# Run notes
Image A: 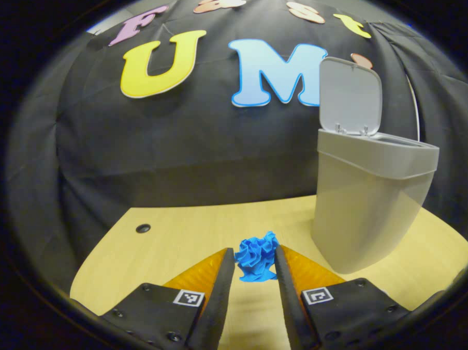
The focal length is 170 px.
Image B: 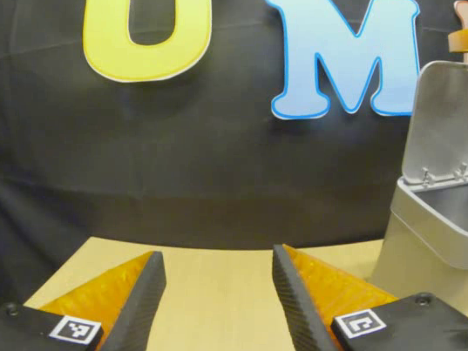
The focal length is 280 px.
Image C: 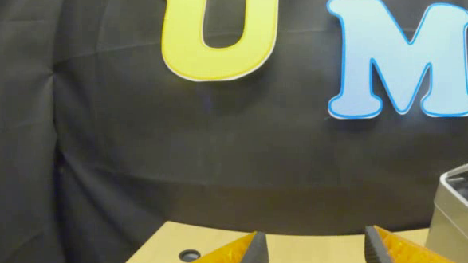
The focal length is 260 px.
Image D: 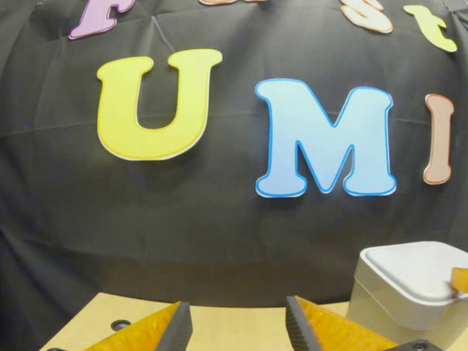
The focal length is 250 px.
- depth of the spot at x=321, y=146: 61.3 cm
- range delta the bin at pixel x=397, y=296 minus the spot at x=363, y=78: -38.6 cm
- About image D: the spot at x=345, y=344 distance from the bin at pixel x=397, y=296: 26.0 cm
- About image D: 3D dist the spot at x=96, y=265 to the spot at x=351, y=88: 94.9 cm
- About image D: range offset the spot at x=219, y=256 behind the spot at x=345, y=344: 54.5 cm
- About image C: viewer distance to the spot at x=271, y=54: 57.5 cm
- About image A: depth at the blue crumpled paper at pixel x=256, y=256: 12.5 cm
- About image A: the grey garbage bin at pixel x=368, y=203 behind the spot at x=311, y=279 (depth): 11.4 cm
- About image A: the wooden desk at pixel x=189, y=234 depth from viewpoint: 43.7 cm
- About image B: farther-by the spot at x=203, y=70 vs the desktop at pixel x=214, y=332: 10.6 cm
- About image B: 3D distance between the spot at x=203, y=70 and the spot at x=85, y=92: 28.6 cm
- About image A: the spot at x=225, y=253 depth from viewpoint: 12.8 cm
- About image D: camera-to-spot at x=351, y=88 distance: 63.0 cm
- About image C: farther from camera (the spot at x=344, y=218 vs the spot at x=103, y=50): the spot at x=103, y=50
